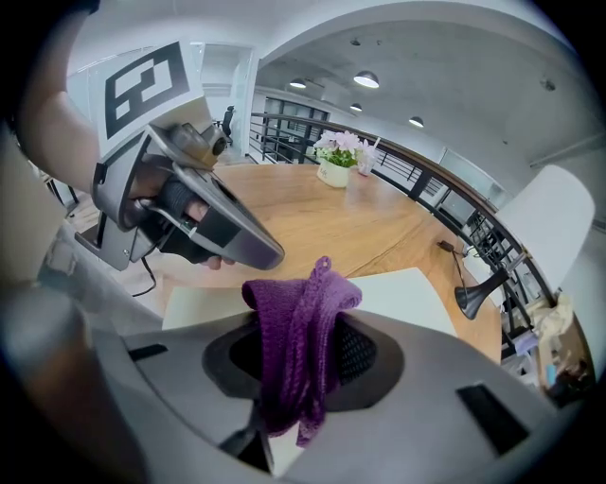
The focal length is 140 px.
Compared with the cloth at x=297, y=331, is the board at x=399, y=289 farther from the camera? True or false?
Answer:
true
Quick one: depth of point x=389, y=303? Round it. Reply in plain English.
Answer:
14 cm.
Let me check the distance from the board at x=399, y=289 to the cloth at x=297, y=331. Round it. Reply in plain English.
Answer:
That's roughly 15 cm.
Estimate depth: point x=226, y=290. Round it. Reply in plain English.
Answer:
Maybe 12 cm.
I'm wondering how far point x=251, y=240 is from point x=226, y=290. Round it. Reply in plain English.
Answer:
Best guess: 6 cm.
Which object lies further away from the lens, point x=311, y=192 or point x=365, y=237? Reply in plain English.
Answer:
Point x=311, y=192.
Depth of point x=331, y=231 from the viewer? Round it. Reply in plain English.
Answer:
Depth: 31 cm.
